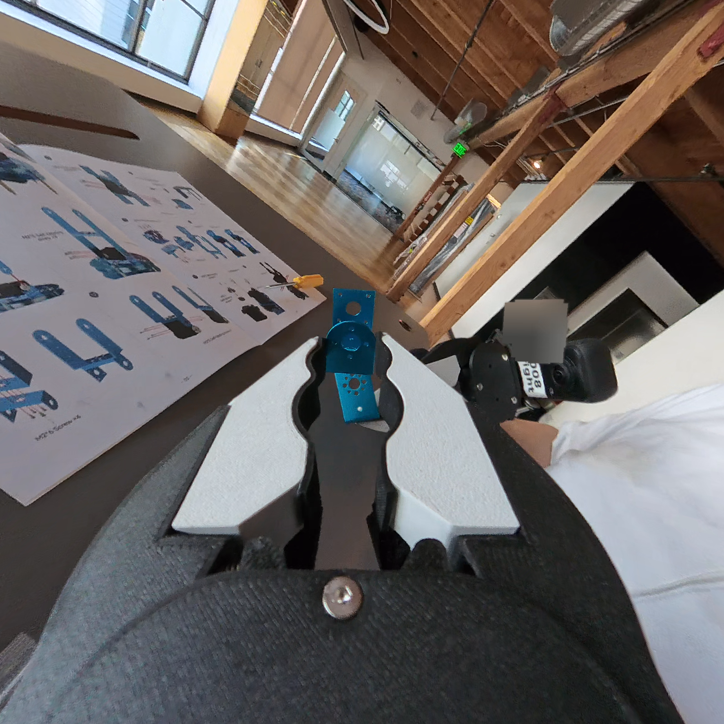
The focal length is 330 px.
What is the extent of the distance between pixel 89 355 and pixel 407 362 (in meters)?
0.202

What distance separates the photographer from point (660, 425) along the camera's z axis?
0.982 feet

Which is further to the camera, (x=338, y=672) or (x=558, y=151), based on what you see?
(x=558, y=151)

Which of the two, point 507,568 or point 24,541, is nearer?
point 507,568

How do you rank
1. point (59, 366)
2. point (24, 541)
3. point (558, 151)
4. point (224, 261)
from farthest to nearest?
point (558, 151), point (224, 261), point (59, 366), point (24, 541)

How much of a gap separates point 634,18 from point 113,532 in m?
4.158

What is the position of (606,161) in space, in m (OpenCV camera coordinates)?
(1.480, -1.211, 2.075)

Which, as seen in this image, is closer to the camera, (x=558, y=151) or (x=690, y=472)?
(x=690, y=472)

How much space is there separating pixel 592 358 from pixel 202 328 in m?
0.292

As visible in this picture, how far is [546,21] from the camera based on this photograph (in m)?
3.431

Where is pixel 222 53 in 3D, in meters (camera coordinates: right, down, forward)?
(-2.032, -4.427, 4.779)

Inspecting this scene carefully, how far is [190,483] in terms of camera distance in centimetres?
7.0

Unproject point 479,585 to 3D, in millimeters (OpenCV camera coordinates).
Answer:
(18, 35, 51)

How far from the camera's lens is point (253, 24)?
459.2 cm

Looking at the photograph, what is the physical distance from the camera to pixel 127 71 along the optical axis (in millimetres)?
3736

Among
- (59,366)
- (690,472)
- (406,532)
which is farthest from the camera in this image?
(690,472)

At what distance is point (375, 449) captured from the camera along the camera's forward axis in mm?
320

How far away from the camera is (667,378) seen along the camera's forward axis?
2.721m

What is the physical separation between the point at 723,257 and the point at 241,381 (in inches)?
230.77

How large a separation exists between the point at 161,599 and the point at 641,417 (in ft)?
1.352

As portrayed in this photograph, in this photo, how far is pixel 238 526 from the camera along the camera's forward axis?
0.062 meters

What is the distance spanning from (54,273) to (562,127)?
625.4 centimetres

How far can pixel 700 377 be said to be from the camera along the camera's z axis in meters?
2.504
